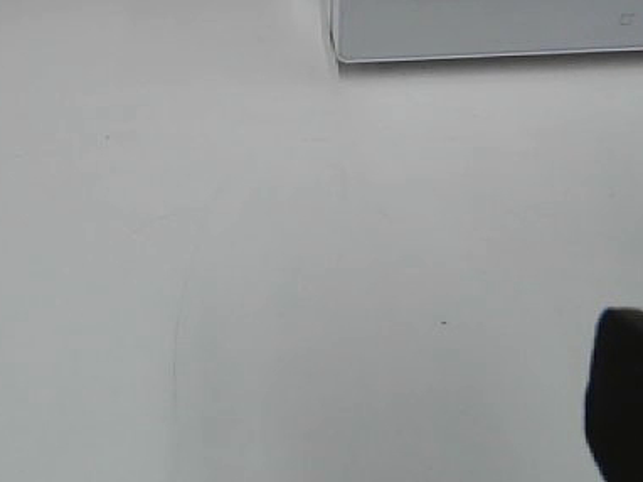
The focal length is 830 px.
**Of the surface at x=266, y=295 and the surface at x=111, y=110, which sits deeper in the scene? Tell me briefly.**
Farther: the surface at x=111, y=110

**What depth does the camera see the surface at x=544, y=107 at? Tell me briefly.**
Somewhere near 530 millimeters.

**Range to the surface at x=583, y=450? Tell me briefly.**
393 millimeters or so.

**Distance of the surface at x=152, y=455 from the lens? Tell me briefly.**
About 385 millimeters.

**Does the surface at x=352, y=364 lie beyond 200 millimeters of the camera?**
yes

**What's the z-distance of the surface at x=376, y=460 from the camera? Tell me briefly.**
Roughly 387 millimeters from the viewpoint.

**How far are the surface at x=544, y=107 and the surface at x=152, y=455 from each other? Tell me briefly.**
I'd say 319 millimeters.

